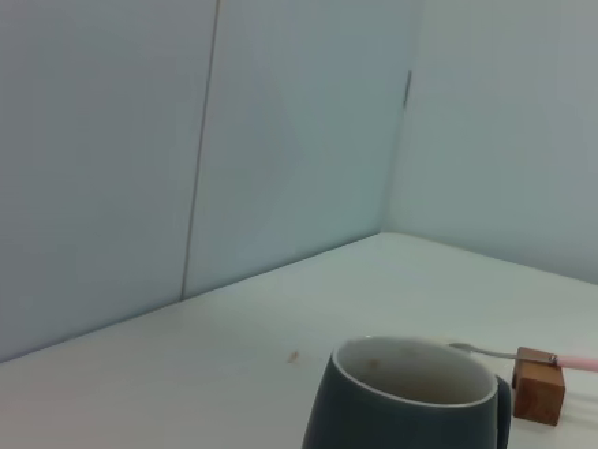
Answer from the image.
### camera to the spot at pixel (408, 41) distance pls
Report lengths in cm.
Roughly 98.7 centimeters from the viewpoint.

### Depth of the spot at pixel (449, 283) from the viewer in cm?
Maybe 85.2 centimeters.

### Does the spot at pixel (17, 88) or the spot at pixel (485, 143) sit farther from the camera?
It would be the spot at pixel (485, 143).

